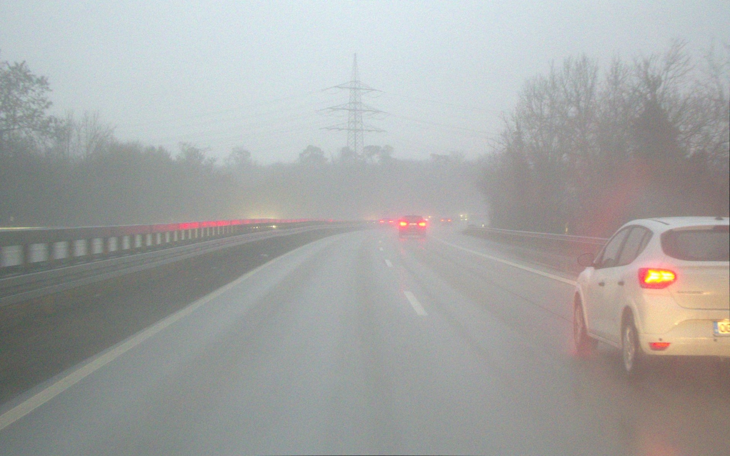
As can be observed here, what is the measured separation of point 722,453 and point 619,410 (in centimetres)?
83

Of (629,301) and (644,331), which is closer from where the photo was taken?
(644,331)

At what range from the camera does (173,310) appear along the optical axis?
19048 millimetres

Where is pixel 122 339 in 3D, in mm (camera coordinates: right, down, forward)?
(-2811, 1357, 15287)

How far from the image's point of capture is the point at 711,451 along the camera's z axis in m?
10.0

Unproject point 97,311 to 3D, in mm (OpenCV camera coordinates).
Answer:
(-3703, 1229, 18224)

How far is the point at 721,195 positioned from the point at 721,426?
1771 millimetres

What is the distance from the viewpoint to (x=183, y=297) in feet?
72.0

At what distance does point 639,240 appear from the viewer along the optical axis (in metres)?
10.2

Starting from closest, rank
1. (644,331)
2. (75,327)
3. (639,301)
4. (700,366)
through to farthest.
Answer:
(700,366) → (644,331) → (639,301) → (75,327)

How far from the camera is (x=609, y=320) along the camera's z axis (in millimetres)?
12398

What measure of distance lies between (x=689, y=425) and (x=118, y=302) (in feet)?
38.5

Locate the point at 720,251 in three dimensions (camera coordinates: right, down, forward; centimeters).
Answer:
(278, 22, 1013)

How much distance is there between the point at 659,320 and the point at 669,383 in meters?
0.49

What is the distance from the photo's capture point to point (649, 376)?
401 inches

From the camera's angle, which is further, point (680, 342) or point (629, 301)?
point (629, 301)

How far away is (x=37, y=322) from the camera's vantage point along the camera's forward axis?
1651 cm

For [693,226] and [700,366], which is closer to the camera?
[700,366]

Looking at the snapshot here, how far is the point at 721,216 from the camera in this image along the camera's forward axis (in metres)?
10.1

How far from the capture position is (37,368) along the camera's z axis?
12169 millimetres

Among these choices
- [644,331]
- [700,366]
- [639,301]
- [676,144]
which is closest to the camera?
[700,366]

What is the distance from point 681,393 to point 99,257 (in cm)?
1267

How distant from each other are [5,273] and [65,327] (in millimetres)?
1054
